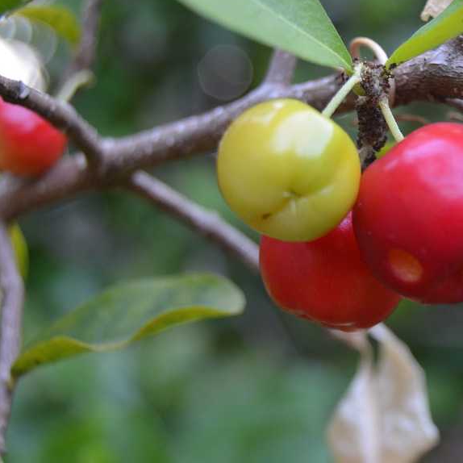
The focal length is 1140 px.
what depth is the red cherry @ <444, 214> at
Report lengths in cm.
The red cherry @ <444, 214> has a depth from the camera of 13 cm.
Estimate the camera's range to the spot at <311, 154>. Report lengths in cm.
From the viewpoint of this photo, the spot at <311, 154> is 13 cm away.
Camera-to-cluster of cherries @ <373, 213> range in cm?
The cluster of cherries @ <373, 213> lies at roughly 13 cm from the camera.
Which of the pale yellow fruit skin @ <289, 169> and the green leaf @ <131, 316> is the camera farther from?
Of the pale yellow fruit skin @ <289, 169> and the green leaf @ <131, 316>, the more distant from the viewpoint is the green leaf.
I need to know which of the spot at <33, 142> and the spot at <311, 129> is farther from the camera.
Checking the spot at <33, 142> against the spot at <311, 129>, the farther from the camera turns out to be the spot at <33, 142>.
